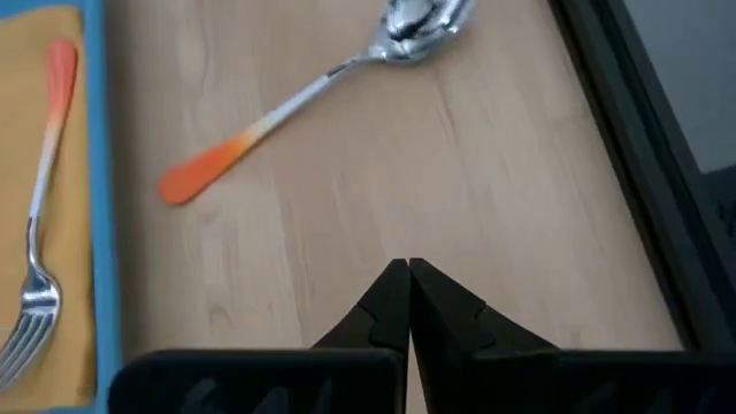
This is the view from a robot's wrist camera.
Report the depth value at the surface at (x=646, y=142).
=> The depth is 5.9 in.
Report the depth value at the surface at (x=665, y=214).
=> The depth is 5.7 in.
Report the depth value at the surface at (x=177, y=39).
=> The depth is 8.7 in.
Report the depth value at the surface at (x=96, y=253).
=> The depth is 7.0 in.
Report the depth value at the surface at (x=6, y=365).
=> The depth is 7.2 in.
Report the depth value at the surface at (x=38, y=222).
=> The depth is 7.8 in.
